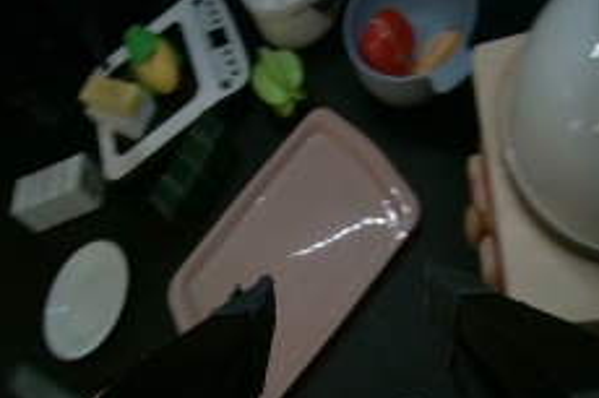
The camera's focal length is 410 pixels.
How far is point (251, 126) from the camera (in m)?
0.465
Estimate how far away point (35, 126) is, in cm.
59.6
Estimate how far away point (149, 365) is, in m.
0.089
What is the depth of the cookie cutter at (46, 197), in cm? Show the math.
True size ≈ 10.9 cm
Edge pixels: (12, 212), (101, 175)
Size in the image = √((101 - 12)² + (212 - 175)²) = 96 px
Depth = focal length × true size / size in the image = 410 × 10.9 / 96 = 46.6 cm
